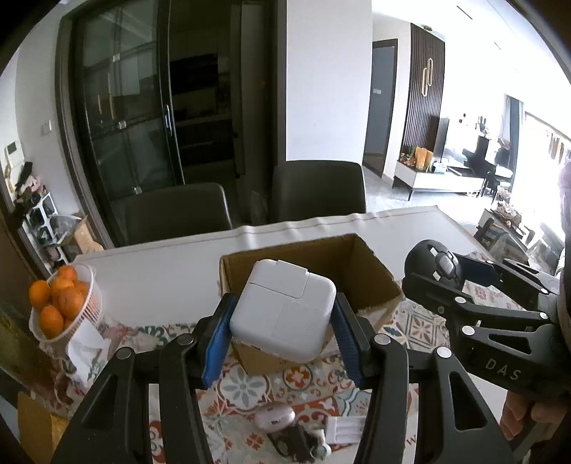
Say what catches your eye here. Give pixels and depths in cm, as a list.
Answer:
- small pinkish oval case (275,416): 24.5 cm
- cardboard box (371,278): 34.0 cm
- white square power adapter (284,309): 9.5 cm
- worktop (161,275): 49.4 cm

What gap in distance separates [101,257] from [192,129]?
2.775 metres

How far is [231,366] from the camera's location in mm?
332

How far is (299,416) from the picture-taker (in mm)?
265

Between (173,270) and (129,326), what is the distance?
0.189 metres

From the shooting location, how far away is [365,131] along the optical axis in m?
1.370

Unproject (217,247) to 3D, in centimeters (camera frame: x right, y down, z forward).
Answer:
(-17.8, 1.4, 57.9)

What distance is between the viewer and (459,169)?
8.170 feet

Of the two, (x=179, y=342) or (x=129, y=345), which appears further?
(x=129, y=345)

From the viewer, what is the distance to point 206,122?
264.1cm

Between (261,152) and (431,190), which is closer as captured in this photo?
(261,152)

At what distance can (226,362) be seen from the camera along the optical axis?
0.338 metres

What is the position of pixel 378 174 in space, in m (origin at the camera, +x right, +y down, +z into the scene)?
(1.458, -1.044, 3.011)

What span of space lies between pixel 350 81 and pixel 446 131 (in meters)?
2.252

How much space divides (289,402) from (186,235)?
0.559 meters

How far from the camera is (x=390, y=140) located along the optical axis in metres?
2.492

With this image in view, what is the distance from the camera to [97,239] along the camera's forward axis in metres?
1.322
